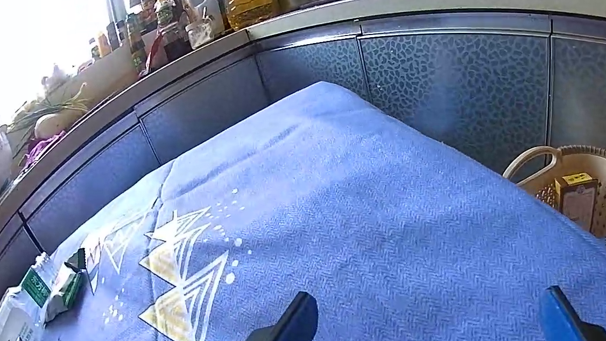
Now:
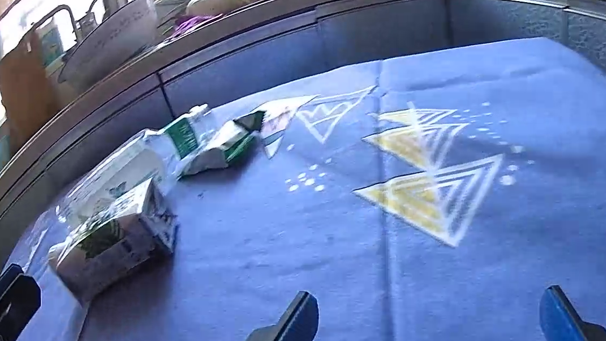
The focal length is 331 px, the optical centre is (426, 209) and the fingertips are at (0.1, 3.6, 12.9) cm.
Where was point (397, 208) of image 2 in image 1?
[163, 327]
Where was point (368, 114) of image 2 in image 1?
[145, 234]
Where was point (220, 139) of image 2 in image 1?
[59, 284]
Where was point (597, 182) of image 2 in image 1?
[310, 253]
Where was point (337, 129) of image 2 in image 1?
[125, 257]
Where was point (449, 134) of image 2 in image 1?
[190, 244]
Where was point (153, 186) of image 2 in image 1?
out of view
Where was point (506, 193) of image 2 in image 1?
[229, 292]
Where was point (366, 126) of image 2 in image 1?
[141, 249]
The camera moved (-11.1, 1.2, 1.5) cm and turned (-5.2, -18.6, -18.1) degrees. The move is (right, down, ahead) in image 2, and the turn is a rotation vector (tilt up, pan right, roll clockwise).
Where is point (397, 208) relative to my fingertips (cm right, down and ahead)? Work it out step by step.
In image 1: (163, 327)
Lens distortion: too large to triangulate
Depth by eye ≈ 19.5 cm
Right of the camera = (x - centre x) * depth / focal length = (397 - 426) * 19.5 / 331 = -1.7 cm
Down from the camera = (y - centre y) * depth / focal length = (208 - 209) * 19.5 / 331 = -0.1 cm
Offset = (right, down, depth) - fingertips = (-1.7, -0.1, 19.5) - (0.1, 3.6, 12.9) = (-1.8, -3.7, 6.6) cm
Between the fingers? no
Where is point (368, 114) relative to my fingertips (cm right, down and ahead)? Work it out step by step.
In image 1: (145, 234)
Lens distortion: too large to triangulate
Depth by eye ≈ 26.2 cm
Right of the camera ≈ -4.8 cm
Down from the camera ≈ -7.8 cm
Offset = (right, down, depth) - fingertips = (-4.8, -7.8, 26.2) - (0.1, 3.6, 12.9) = (-4.9, -11.4, 13.3) cm
Between the fingers? no
